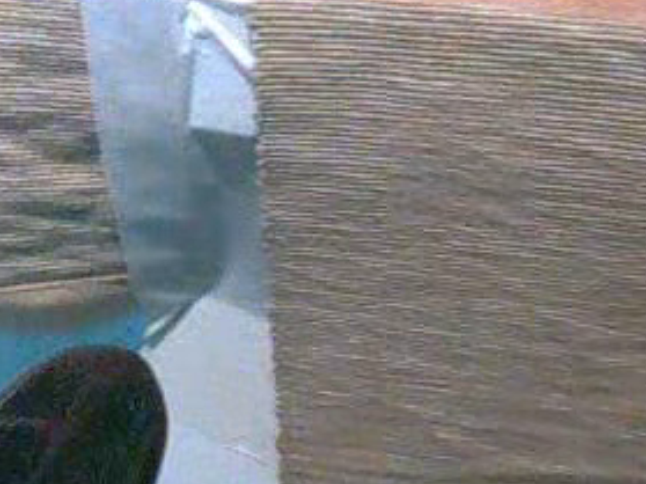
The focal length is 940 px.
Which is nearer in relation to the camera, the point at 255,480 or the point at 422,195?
the point at 422,195

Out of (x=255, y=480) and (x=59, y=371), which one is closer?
(x=59, y=371)

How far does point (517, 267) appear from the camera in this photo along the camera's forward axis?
22.0cm

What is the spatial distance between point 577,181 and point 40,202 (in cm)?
12.9

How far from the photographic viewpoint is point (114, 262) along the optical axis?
0.813ft

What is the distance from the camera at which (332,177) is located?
21.9 cm

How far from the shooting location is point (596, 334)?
22.4cm

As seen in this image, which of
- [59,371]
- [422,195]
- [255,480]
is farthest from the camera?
[255,480]

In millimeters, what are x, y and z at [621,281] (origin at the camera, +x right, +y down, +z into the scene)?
(70, 9, 215)

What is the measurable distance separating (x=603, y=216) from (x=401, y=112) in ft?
0.17

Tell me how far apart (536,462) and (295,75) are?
0.404ft

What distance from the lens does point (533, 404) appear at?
0.24m

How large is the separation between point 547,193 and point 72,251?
120 mm

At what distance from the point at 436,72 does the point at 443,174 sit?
0.02 m

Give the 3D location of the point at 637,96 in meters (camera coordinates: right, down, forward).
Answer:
(0.066, -0.031, 0.196)

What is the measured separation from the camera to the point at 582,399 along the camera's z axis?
0.23 metres

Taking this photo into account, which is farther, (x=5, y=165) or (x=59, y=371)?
(x=5, y=165)

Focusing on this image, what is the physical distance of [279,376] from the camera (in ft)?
0.84

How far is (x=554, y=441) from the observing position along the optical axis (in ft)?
0.80

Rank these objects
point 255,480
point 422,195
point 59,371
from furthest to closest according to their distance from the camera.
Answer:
point 255,480 > point 422,195 > point 59,371

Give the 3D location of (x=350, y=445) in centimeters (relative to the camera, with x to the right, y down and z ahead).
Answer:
(0.8, 5.9, 26.5)

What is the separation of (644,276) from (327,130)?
8.0 centimetres

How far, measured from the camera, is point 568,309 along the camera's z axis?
0.22 metres
